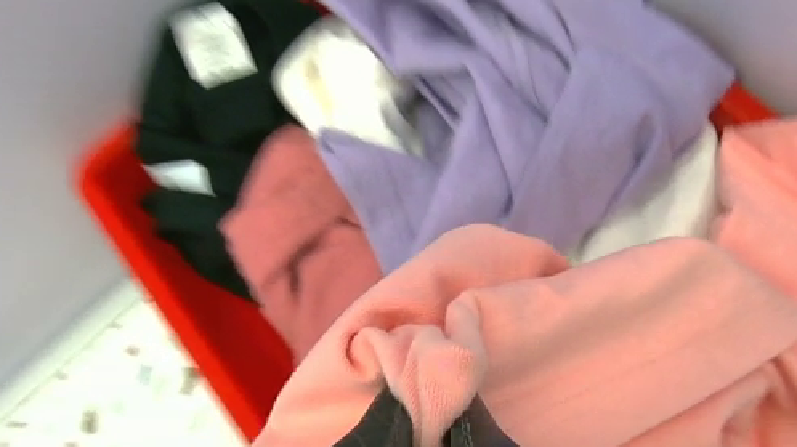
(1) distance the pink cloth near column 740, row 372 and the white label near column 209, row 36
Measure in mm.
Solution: Approximately 300 millimeters.
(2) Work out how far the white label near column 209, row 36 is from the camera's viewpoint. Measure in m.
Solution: The camera is 0.326 meters from the white label near column 209, row 36.
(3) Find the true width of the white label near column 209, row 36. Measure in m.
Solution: It's about 0.033 meters across.
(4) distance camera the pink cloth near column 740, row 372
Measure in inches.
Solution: About 7.1 inches from the camera.
